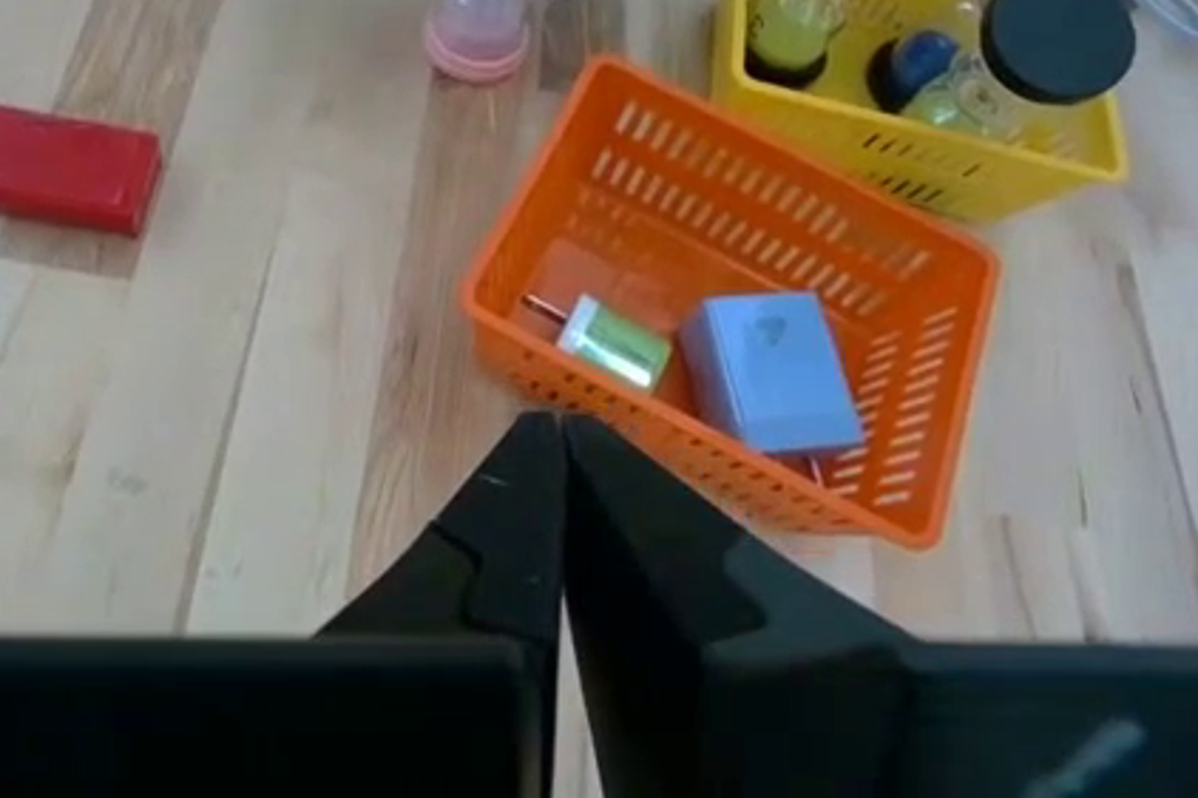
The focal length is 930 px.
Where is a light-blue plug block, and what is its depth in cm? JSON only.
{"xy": [759, 345], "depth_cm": 30.8}
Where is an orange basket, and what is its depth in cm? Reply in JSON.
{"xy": [671, 214], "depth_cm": 35.1}
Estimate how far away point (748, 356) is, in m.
0.30
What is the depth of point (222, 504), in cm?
28.5
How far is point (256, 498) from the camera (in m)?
0.29
